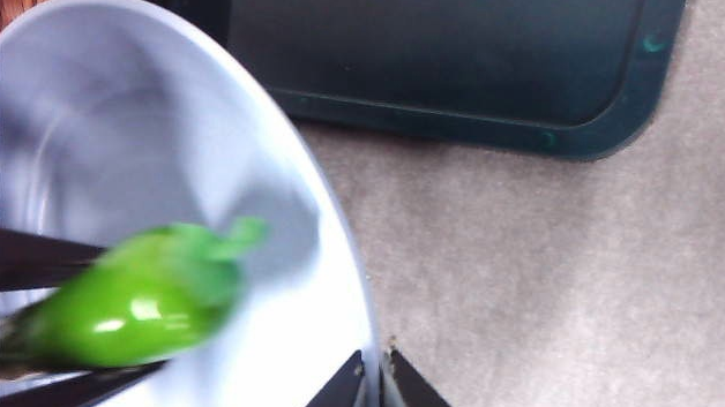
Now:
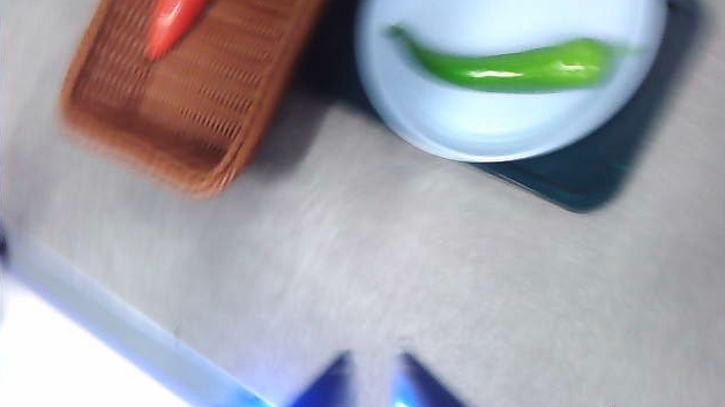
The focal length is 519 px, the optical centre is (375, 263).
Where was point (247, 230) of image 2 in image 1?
hidden
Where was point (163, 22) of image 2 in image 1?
out of view
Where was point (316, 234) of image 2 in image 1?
hidden
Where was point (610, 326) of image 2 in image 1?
[709, 365]
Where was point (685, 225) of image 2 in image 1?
out of view
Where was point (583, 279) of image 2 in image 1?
[630, 284]
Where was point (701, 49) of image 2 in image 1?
out of view
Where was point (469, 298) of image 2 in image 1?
[439, 359]
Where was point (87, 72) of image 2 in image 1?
out of view
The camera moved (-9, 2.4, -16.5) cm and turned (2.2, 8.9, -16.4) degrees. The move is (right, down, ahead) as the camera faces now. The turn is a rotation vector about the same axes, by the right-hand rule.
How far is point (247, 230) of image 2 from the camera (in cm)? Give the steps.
Same point in image 1: hidden, so can't triangulate
Depth: about 44.7 cm
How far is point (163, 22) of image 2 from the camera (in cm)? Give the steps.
Same point in image 1: out of view, so can't triangulate
Depth: about 44.8 cm
